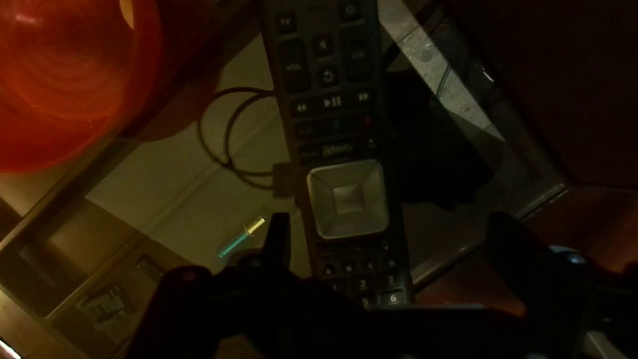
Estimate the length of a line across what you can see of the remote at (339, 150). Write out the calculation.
Actual size ≈ 4.5 cm
Edge pixels: (290, 157), (391, 144)
Size in pixels = √((391 - 290)² + (157 - 144)²) = 102 px
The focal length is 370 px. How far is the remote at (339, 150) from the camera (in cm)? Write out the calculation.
Depth = focal length × actual size / size in pixels = 370 × 4.5 / 102 = 16.3 cm
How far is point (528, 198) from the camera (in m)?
0.191
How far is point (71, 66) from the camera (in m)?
0.180
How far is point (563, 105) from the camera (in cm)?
17.7
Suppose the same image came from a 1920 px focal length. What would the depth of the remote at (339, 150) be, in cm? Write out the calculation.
Depth = focal length × actual size / size in pixels = 1920 × 4.5 / 102 = 84.7 cm
